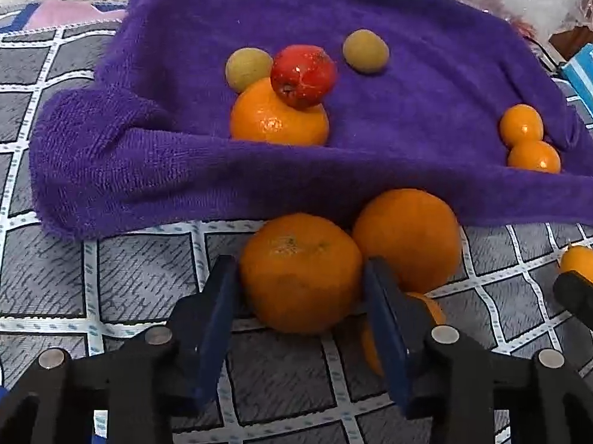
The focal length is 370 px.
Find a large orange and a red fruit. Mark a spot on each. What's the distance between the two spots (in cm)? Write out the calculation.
Large orange: pixel (300, 275), depth ≈ 10.7 cm
Red fruit: pixel (303, 74), depth ≈ 12.6 cm
Offset across the image ≈ 6.5 cm
Depth offset = 12.6 − 10.7 = 1.9 cm
Distance = √(offset across the image² + depth offset²) = √(6.5² + 1.9²) = 6.8 cm
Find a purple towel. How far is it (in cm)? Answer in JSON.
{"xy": [306, 6], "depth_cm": 25.6}
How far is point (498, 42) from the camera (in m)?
0.310
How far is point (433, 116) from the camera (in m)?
0.220
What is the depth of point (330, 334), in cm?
12.5
